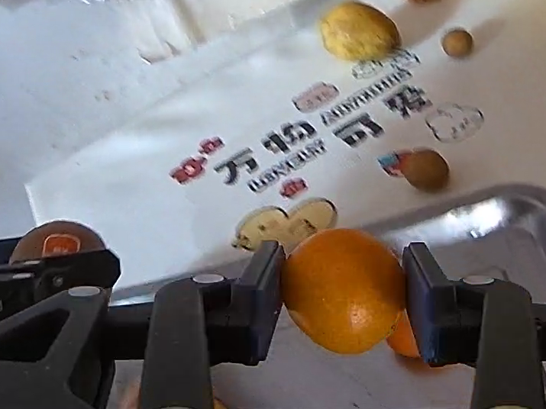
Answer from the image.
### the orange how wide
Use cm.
2.9

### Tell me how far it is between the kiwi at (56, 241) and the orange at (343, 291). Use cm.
17.8

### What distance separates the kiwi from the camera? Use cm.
24.0

